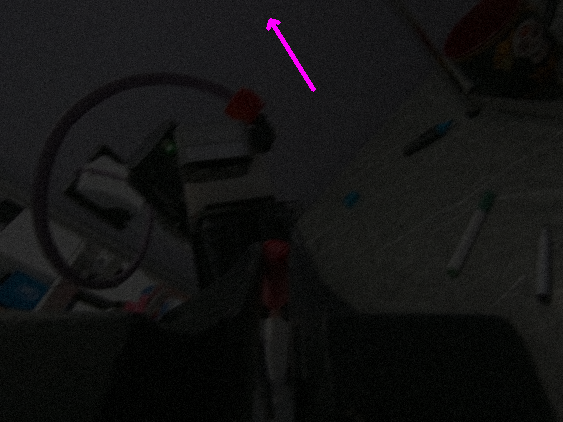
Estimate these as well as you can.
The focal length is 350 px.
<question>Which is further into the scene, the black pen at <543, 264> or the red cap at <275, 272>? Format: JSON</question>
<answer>{"result": "black pen"}</answer>
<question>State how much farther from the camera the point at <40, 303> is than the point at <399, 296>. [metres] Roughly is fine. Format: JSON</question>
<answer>{"result_m": 0.33}</answer>
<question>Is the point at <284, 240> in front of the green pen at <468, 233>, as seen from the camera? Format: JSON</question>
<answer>{"result": true}</answer>
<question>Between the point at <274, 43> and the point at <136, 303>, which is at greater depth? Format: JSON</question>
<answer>{"result": "point at <136, 303>"}</answer>
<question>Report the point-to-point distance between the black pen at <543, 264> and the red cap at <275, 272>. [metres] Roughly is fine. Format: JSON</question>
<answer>{"result_m": 0.33}</answer>
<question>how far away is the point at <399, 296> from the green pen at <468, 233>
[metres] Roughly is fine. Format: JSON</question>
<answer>{"result_m": 0.12}</answer>
